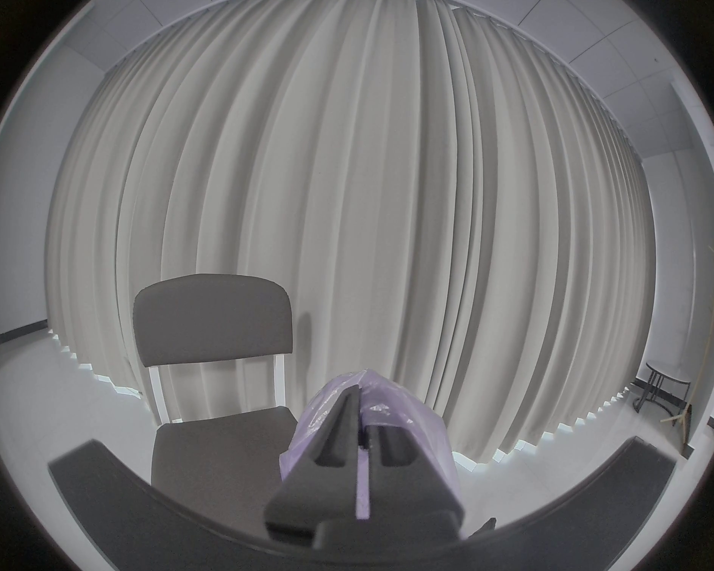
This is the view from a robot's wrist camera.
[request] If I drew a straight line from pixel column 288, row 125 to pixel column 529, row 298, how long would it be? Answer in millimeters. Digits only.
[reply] 1082
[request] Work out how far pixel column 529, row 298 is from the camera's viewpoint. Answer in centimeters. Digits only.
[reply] 61.0
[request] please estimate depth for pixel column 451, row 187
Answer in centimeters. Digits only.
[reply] 52.5
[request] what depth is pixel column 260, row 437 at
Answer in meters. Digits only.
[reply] 0.364
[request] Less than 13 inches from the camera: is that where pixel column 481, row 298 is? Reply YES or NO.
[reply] NO
